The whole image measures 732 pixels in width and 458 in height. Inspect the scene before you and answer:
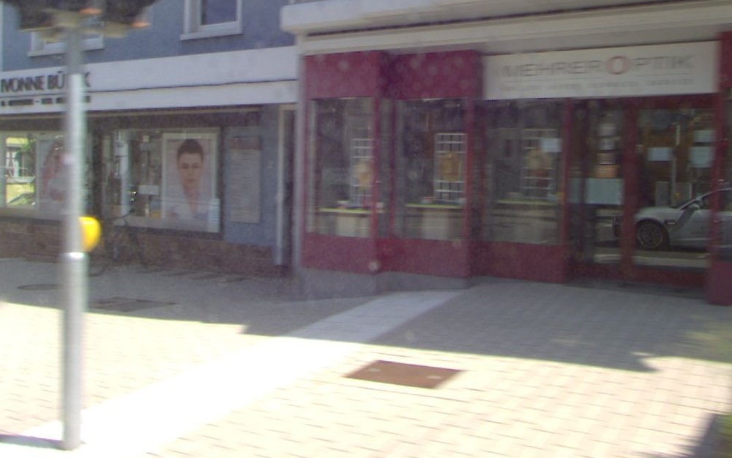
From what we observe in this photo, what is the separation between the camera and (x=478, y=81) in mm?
8480

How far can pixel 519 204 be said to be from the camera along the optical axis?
8.34 metres

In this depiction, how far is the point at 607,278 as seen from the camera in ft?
28.4

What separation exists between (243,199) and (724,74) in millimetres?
7889

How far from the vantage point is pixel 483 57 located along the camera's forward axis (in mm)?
8423

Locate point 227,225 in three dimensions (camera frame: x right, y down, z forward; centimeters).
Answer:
(-248, -7, 1257)

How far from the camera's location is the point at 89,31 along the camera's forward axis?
4302 mm

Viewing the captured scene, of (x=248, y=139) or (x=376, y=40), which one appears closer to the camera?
(x=376, y=40)

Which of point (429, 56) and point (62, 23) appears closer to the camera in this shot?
point (62, 23)

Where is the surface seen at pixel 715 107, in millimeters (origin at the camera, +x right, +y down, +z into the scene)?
(6603, -2215, 13487)

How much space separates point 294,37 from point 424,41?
6.19 feet

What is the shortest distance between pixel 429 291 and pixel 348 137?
3099 mm

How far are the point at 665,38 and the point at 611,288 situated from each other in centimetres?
272

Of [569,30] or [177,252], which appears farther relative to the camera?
[177,252]

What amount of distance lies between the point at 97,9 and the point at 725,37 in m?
5.72

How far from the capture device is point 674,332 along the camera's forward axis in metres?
6.12

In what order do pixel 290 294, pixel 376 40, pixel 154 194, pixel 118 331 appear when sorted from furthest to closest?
pixel 154 194 → pixel 290 294 → pixel 376 40 → pixel 118 331

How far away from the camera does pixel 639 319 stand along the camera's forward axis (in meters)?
6.64

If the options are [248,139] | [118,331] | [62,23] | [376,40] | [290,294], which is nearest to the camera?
[62,23]

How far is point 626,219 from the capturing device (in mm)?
14478

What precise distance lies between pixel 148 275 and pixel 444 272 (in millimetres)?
5974

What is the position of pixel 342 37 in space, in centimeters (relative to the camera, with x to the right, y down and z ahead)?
(-30, -223, 852)

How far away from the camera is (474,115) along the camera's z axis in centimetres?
1392
